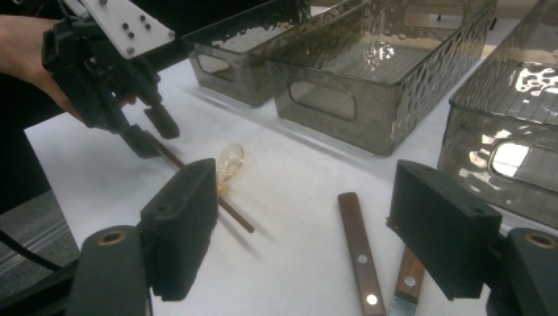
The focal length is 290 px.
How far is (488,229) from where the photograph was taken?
69mm

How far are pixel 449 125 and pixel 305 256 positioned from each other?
138mm

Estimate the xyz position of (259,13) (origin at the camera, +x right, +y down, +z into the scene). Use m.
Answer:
(-0.033, -0.256, 0.507)

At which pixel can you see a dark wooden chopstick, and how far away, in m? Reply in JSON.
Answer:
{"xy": [238, 217], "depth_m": 0.233}

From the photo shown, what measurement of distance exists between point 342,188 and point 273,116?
150mm

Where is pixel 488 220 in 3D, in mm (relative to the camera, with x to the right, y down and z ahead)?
(50, 15, 68)

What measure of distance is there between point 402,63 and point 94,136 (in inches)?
17.68

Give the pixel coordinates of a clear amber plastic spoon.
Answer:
[230,158]

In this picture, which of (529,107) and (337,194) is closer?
(337,194)

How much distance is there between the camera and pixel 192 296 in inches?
7.88

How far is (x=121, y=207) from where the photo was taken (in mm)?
283

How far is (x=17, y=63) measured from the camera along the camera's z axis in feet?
0.800

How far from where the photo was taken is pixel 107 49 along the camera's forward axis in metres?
0.238

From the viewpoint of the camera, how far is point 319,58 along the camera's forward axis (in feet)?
1.243

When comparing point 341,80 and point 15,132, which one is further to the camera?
point 15,132

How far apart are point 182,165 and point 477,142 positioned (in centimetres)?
26.6

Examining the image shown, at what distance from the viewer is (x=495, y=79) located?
0.276 metres

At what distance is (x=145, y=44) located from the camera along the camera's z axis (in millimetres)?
246

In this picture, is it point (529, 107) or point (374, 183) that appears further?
point (529, 107)
